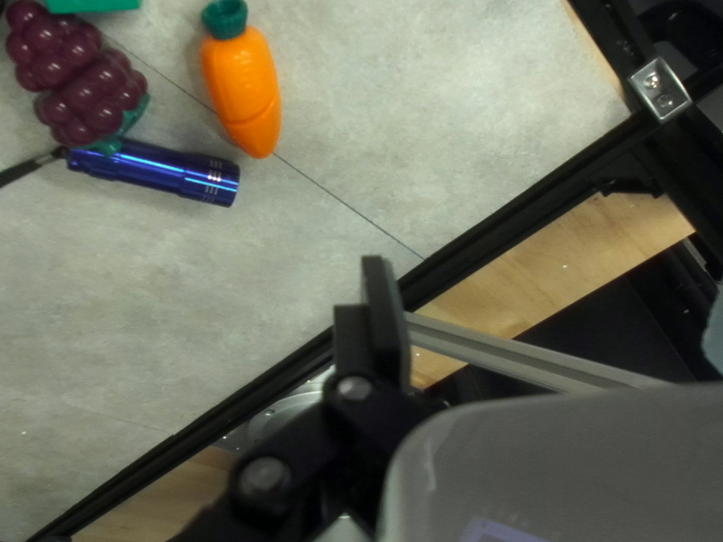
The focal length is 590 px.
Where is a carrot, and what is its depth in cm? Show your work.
Pixel: (243, 86)
Opposite edges: (205, 87), (275, 70)
Apparent span = √((275 − 205)² + (87 − 70)²) = 72 px
Real span ≈ 3.4 cm
Distance from the camera = focal length × real span ÷ apparent span = 590 × 3.4 ÷ 72 = 27.9 cm
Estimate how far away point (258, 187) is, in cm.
35.4
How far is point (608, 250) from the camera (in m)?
0.45
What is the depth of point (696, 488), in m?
0.07
